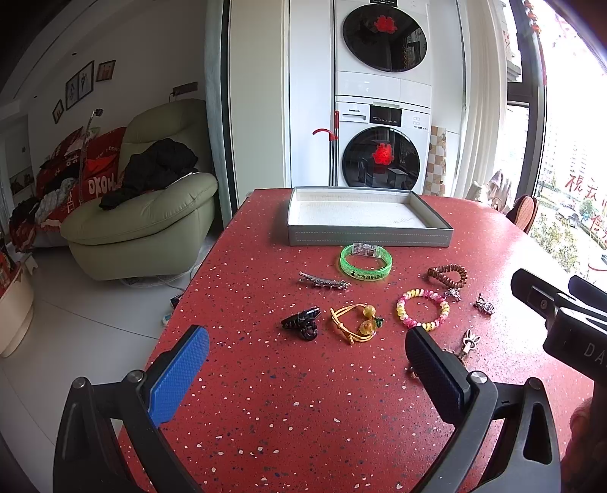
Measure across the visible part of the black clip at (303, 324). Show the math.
True size ≈ 3.0 cm
Edge pixels: (299, 312), (309, 340)
Size in pixels = √((309 − 299)² + (340 − 312)²) = 30 px
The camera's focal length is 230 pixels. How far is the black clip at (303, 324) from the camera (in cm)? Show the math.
Distance = focal length × true size ÷ size in pixels = 230 × 3.0 ÷ 30 = 23.0 cm
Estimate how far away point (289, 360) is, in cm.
20.4
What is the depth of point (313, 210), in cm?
48.6
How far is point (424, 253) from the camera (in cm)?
35.1
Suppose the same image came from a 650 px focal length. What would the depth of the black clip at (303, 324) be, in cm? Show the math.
Distance = focal length × true size ÷ size in pixels = 650 × 3.0 ÷ 30 = 65.0 cm
